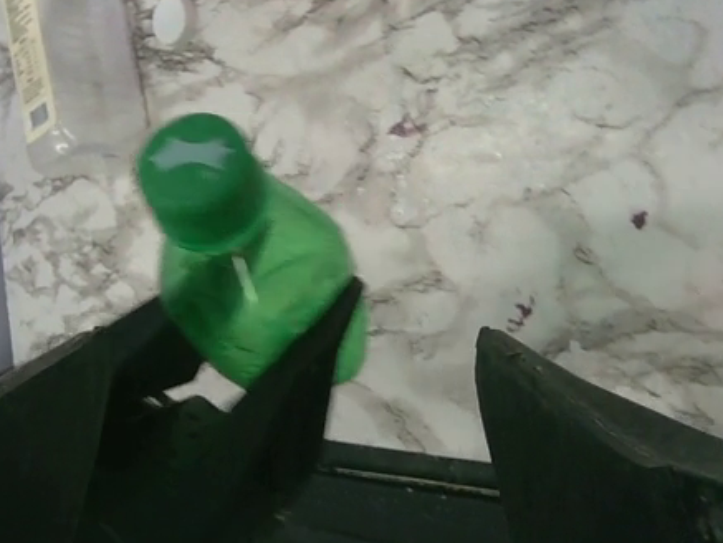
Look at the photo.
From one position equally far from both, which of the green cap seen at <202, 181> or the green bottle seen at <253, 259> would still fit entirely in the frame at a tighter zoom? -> the green cap
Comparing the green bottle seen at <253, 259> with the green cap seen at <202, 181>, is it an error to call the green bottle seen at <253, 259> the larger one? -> no
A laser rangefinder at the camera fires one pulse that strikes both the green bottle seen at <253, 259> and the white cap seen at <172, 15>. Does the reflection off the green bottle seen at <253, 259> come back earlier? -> yes
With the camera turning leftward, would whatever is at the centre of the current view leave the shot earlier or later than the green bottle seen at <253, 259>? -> earlier
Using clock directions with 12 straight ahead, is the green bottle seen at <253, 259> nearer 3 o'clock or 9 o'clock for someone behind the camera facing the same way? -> 9 o'clock
